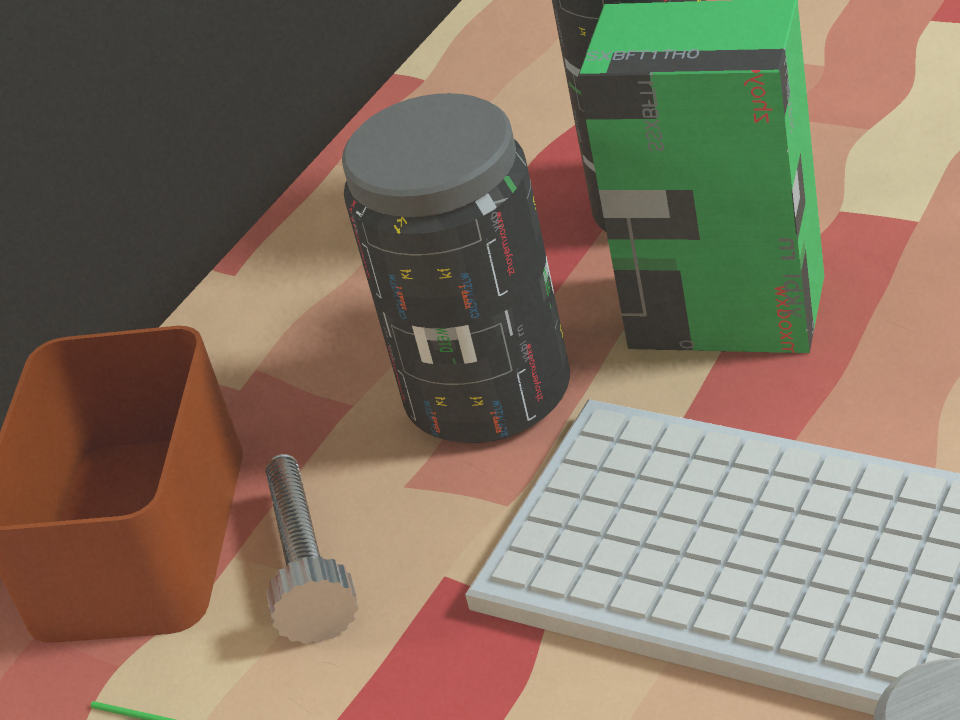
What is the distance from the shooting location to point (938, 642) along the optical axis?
2.613ft

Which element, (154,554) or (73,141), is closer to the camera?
(154,554)

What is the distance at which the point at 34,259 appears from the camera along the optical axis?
4.794ft

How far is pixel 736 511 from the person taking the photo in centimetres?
87.1

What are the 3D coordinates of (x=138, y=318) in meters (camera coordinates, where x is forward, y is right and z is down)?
(1.578, -0.270, -0.033)

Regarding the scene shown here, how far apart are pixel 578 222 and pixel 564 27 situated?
128 mm

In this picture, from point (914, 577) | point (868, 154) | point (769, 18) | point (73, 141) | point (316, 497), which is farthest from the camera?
point (73, 141)

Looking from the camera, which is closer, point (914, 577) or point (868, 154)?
point (914, 577)

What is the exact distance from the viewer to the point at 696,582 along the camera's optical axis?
2.771ft

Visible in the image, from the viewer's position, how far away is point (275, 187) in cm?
170.2

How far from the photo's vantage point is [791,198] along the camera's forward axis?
90.4cm

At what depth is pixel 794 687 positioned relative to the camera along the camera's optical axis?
80.6 cm

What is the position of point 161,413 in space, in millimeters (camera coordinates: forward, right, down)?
(988, -158, 26)

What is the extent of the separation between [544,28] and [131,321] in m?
0.492

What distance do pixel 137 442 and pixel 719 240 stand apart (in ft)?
1.011

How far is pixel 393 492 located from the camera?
37.25 inches

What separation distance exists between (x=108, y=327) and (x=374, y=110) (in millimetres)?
432
